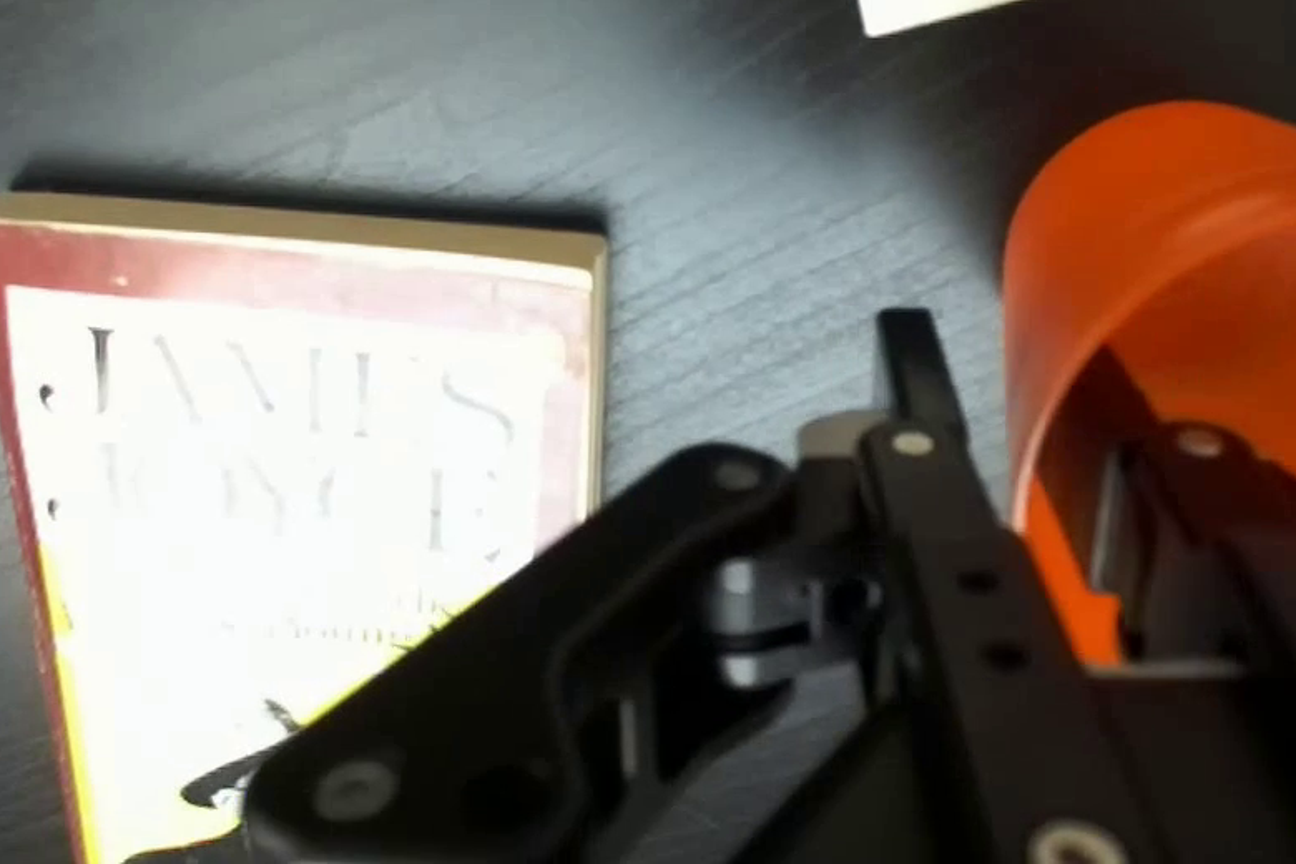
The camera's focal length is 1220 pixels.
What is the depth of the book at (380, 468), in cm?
22.6
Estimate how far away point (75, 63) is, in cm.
21.0
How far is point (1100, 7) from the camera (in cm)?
20.5
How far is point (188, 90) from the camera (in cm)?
21.2
